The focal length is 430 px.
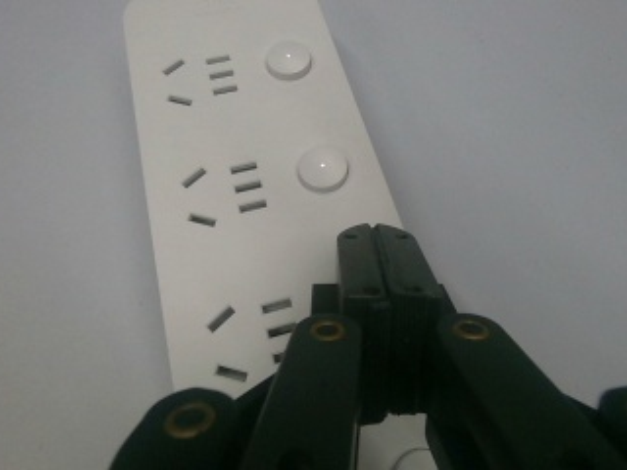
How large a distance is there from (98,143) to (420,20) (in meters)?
0.15

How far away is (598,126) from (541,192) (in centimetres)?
4.3

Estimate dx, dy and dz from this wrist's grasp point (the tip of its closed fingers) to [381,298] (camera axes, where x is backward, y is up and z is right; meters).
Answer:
(0.039, -0.004, 0.000)

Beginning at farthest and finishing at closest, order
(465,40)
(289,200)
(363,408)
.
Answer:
(465,40), (289,200), (363,408)

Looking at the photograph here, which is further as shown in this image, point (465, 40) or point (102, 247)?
point (465, 40)

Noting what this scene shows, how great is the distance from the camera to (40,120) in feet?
0.55

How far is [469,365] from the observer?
6.2 cm

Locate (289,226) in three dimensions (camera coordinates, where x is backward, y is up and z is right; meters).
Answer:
(-0.116, 0.002, -0.007)

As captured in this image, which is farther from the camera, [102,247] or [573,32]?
[573,32]

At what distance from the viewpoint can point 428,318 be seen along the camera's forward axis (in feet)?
0.24

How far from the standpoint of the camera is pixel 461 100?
173mm

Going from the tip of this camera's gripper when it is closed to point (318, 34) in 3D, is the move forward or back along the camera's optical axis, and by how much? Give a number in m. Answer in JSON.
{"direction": "forward", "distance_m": 0.030}

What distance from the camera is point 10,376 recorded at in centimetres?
13.2

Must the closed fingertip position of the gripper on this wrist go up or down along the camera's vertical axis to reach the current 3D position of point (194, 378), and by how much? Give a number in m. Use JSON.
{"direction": "down", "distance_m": 0.028}

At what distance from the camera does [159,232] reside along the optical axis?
116mm

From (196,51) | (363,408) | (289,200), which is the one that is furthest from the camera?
(196,51)

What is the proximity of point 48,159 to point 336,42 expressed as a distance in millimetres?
124

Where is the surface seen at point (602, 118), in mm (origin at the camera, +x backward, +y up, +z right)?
(-170, 48, 118)

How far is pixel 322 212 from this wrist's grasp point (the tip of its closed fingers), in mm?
17

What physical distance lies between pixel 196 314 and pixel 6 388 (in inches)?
2.87

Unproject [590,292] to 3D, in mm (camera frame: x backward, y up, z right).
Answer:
(-143, -20, 96)

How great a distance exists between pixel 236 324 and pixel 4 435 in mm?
82

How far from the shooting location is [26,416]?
0.420 feet

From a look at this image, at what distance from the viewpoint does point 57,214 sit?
15.3 cm

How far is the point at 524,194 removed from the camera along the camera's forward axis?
0.16 m

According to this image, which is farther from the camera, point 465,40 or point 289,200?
point 465,40

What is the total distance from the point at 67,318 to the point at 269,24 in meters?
0.12
